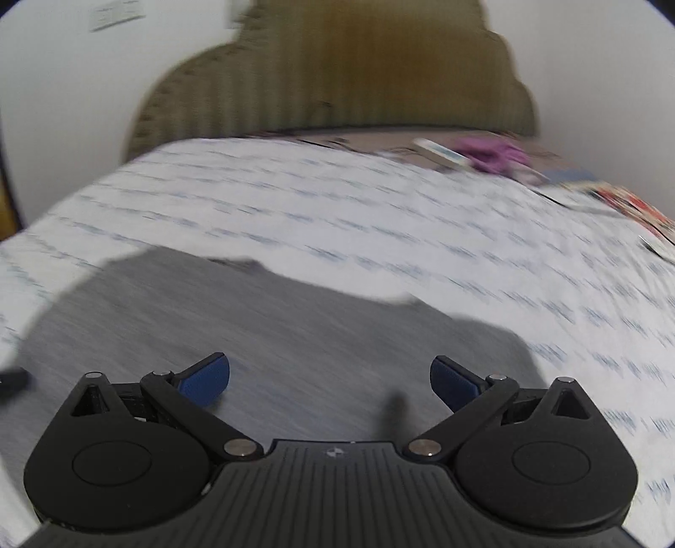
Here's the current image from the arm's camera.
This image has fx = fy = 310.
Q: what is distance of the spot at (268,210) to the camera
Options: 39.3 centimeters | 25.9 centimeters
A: 39.3 centimeters
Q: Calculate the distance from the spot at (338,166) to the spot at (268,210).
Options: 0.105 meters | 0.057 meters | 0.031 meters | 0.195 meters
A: 0.195 meters
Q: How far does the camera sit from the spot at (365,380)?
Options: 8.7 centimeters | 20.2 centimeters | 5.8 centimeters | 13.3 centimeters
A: 20.2 centimeters
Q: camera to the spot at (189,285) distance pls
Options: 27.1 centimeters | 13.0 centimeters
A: 27.1 centimeters
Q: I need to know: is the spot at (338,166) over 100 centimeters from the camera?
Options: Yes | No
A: No
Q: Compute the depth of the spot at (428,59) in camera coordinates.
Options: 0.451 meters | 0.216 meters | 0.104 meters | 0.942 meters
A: 0.942 meters
